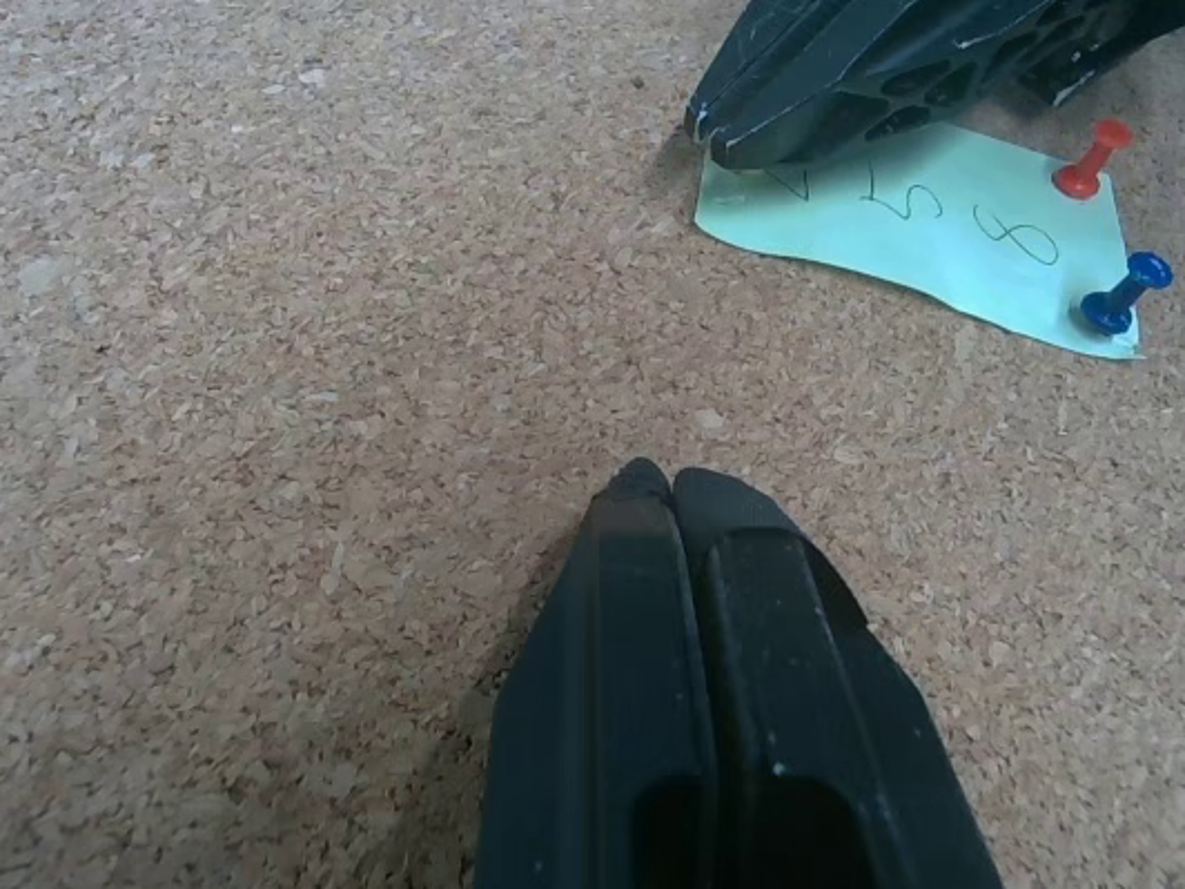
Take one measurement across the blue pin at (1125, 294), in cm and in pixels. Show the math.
Real span: about 1.4 cm
Edges: (1092, 328), (1161, 258)
Apparent span = sqrt((1161 - 1092)^2 + (328 - 258)^2) = 98 px
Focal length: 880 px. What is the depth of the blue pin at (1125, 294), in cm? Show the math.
Distance from the camera = focal length * real span / apparent span = 880 * 1.4 / 98 = 12.6 cm
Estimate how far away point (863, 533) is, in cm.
11.2
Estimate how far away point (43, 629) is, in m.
0.088
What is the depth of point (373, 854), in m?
0.082
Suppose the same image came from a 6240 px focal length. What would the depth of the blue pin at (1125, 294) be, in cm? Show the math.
Distance from the camera = focal length * real span / apparent span = 6240 * 1.4 / 98 = 89.1 cm
